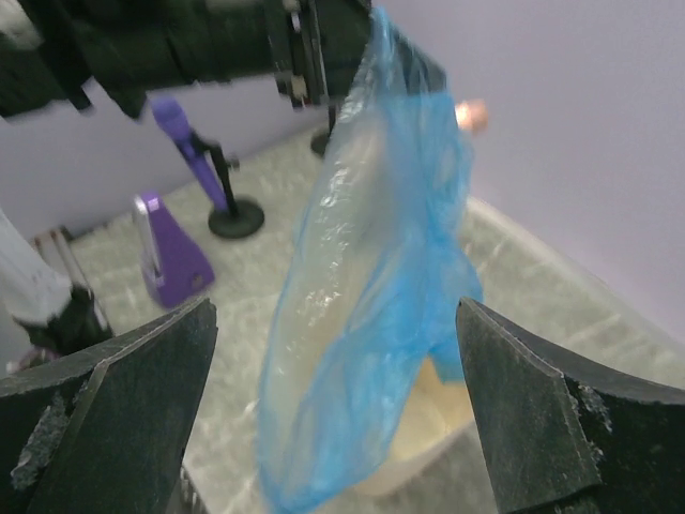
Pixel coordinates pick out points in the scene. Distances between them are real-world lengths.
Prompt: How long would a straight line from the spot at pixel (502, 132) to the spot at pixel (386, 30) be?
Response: 24.4 inches

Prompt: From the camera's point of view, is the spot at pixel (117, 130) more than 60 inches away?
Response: no

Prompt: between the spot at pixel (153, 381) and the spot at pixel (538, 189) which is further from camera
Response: the spot at pixel (538, 189)

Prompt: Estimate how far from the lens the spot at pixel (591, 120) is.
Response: 25.6 inches

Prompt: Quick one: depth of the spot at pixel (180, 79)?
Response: 10.0 inches

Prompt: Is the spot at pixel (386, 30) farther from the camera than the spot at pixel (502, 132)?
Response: no

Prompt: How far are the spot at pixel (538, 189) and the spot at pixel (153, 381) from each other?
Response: 32.1 inches

